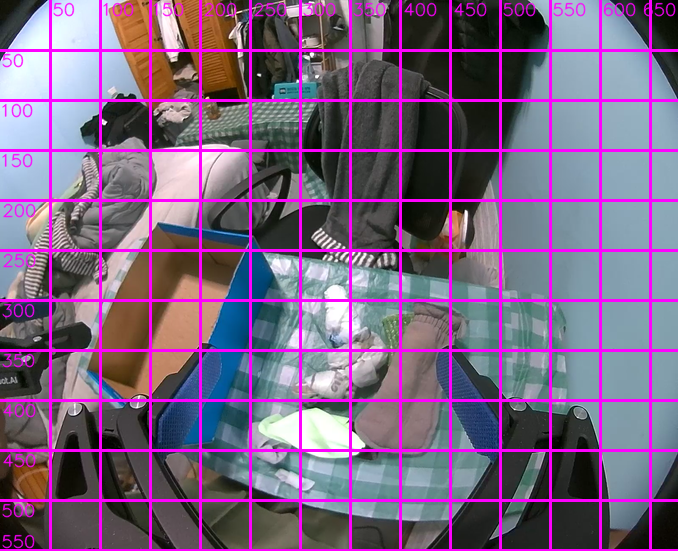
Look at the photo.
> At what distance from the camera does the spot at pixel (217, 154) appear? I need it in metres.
1.131 m
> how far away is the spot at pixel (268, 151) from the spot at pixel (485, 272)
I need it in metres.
1.420 m
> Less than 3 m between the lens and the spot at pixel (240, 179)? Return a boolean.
true
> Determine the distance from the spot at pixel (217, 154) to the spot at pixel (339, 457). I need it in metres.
1.327 m
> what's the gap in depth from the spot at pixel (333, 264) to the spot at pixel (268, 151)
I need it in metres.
1.063 m
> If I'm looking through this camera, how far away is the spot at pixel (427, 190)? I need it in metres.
0.526 m
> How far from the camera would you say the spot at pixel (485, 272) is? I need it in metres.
0.733 m
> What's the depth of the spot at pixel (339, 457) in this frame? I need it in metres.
0.297 m
